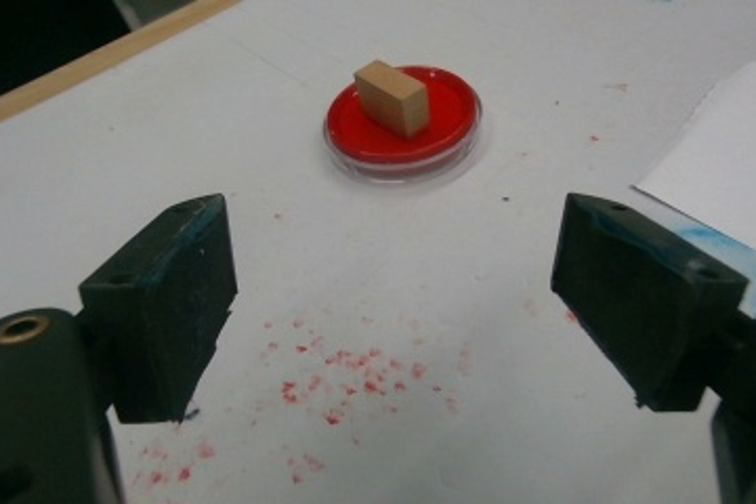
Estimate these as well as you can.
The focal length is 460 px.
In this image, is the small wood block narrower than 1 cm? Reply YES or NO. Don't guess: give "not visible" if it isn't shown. NO.
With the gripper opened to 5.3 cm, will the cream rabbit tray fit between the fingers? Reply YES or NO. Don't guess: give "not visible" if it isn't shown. not visible
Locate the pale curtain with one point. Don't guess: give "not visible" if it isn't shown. not visible
